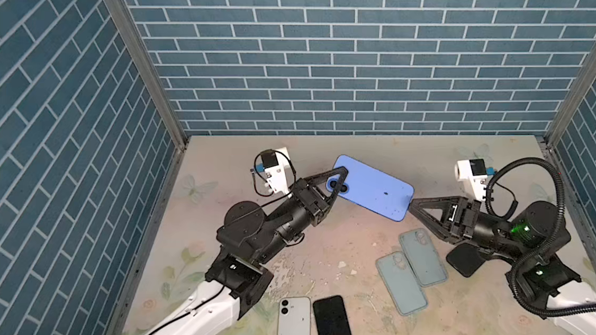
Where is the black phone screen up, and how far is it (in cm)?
(331, 315), 89.3 cm
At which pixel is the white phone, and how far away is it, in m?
(294, 314), 0.884 m
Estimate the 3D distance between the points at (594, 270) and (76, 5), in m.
1.327
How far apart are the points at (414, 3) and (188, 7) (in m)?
0.545
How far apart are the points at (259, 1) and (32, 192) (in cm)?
61.1
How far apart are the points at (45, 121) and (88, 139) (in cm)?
11.8
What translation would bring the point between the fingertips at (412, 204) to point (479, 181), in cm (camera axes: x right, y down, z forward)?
11.9, -3.9, 1.2
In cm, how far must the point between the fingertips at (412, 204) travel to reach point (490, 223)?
12.8
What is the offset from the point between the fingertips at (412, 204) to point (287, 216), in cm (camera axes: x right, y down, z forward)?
-20.4, 1.5, -4.0
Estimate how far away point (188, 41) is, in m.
1.009
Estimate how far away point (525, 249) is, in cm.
57.7
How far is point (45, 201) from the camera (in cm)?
71.7
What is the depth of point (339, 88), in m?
1.125
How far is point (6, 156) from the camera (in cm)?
63.5
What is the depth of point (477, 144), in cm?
123.7
